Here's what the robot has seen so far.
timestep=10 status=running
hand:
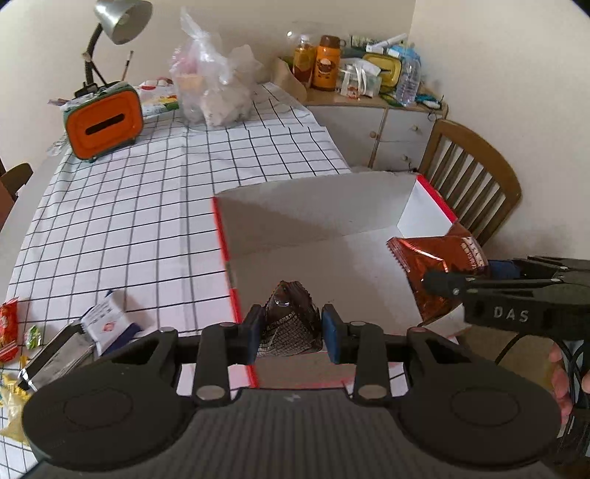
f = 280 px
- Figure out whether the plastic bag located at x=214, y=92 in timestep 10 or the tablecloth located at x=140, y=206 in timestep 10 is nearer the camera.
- the tablecloth
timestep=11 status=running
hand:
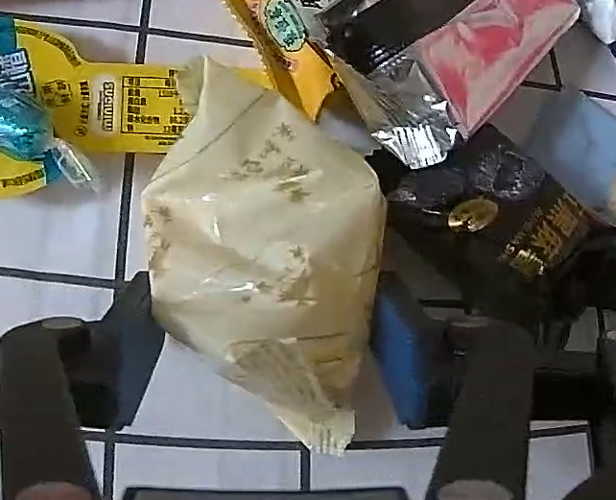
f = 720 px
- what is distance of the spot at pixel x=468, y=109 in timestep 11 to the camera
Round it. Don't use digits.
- eighteen centimetres
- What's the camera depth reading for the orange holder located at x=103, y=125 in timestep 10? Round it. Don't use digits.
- forty-seven centimetres
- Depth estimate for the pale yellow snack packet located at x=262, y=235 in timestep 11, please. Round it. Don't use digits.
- thirteen centimetres
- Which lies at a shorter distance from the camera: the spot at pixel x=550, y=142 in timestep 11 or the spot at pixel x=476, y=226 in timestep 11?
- the spot at pixel x=476, y=226 in timestep 11
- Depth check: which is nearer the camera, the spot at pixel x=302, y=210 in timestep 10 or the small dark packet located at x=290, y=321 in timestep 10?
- the small dark packet located at x=290, y=321 in timestep 10
